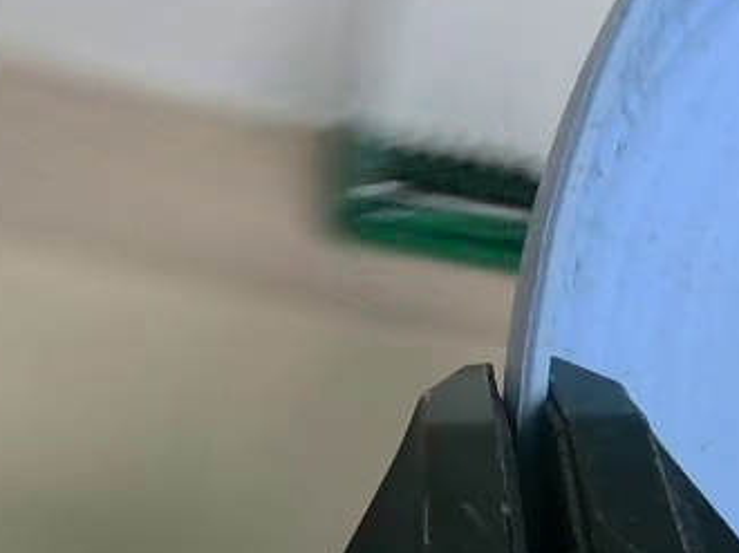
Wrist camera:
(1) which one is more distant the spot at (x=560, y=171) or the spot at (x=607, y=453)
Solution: That would be the spot at (x=560, y=171).
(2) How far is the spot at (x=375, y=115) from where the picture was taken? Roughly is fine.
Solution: Depth: 57 cm.
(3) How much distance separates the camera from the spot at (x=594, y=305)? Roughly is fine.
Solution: 11 cm.
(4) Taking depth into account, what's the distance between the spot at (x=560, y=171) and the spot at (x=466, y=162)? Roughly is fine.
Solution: approx 45 cm
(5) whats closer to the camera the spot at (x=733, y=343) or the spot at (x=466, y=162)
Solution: The spot at (x=733, y=343) is closer to the camera.
